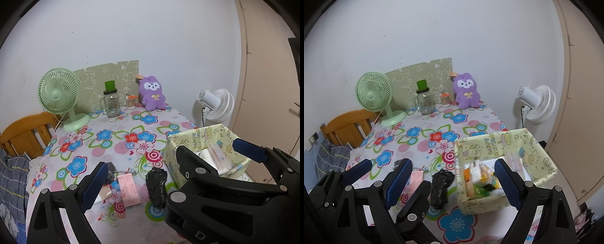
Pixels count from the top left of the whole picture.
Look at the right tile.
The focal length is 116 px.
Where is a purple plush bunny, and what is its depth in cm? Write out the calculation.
Position in the image: (467, 91)
Endpoints: (453, 91), (477, 88)
Size in the image = sqrt((477 - 453)^2 + (91 - 88)^2) = 24 px
Actual size: about 13.4 cm
Depth = focal length * actual size / size in the image = 116 * 13.4 / 24 = 64.8 cm
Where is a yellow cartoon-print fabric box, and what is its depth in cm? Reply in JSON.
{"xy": [493, 144], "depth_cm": 28.1}
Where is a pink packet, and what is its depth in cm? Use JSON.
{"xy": [416, 178], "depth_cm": 29.3}
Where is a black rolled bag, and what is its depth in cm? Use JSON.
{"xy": [441, 186], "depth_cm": 23.9}
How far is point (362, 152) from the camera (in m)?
0.422
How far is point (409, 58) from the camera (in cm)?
57.1
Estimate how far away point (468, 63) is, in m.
0.631
